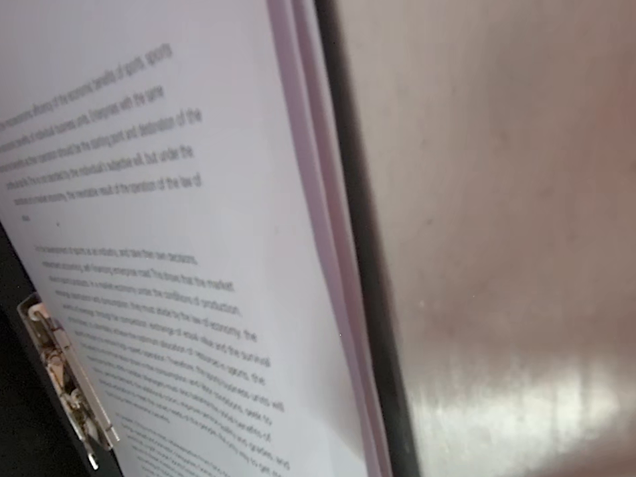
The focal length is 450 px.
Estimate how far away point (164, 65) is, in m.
0.10
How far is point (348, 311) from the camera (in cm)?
9.0
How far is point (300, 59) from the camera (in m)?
0.08
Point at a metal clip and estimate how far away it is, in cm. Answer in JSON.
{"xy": [75, 390], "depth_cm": 22.8}
